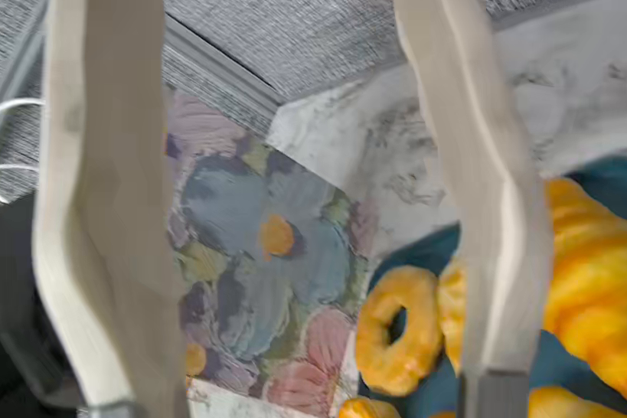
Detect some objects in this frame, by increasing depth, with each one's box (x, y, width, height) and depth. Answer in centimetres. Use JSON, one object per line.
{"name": "yellow twisted bread", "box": [436, 256, 30, 117], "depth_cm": 36.7}
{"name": "yellow donut", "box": [355, 266, 87, 130], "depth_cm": 40.9}
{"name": "floral cloth", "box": [167, 92, 204, 326], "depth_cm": 47.4}

